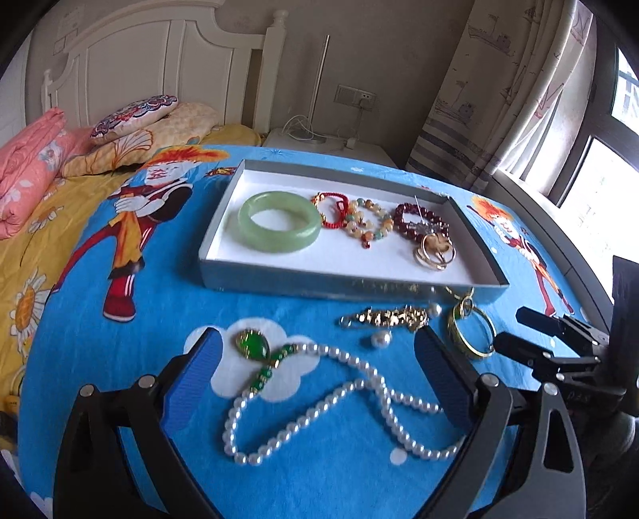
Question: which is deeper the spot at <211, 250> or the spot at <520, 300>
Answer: The spot at <520, 300> is further.

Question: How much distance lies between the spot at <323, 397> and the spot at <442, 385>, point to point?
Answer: approx 8.2 cm

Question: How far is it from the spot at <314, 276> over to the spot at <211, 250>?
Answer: Close to 8.4 cm.

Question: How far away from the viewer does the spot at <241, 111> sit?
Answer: I'd say 87.8 cm.

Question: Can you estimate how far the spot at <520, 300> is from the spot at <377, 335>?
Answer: That's roughly 23.8 cm.

